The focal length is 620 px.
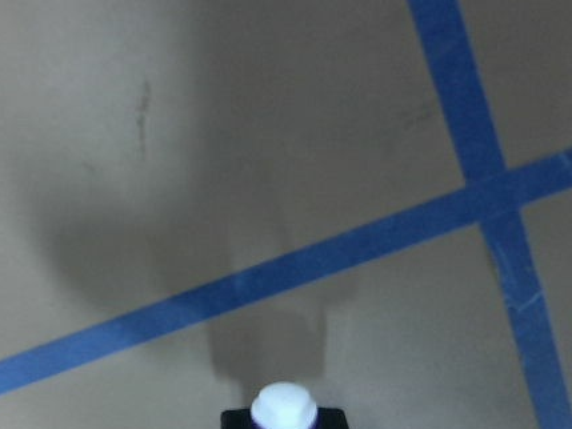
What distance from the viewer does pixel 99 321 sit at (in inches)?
6.42

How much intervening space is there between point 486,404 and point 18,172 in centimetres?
14.1

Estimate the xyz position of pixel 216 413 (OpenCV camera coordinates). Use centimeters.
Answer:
(-2.0, 5.7, 17.5)

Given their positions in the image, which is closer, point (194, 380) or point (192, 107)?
point (192, 107)

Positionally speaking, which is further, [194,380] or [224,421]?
[194,380]

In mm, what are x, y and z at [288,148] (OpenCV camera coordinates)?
(1, -16, 150)

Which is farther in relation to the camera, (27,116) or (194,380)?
(194,380)

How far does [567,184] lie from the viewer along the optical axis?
6.19 inches

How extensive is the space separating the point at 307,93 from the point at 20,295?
0.299 feet

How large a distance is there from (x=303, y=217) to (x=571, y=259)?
7.0 centimetres

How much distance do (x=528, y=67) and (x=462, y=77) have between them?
15 mm

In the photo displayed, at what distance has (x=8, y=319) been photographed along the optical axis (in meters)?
0.161

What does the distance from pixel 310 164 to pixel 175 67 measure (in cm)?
3.9

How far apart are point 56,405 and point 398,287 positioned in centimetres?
10.1

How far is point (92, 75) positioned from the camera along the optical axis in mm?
141

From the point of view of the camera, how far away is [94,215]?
153mm

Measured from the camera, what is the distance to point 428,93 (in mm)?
147

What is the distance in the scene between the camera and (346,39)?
0.465ft

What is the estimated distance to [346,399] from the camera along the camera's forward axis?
17.6 cm

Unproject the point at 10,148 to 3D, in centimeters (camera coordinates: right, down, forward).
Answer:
(-6.7, -1.6, 14.6)

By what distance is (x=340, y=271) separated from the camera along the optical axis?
0.531 feet
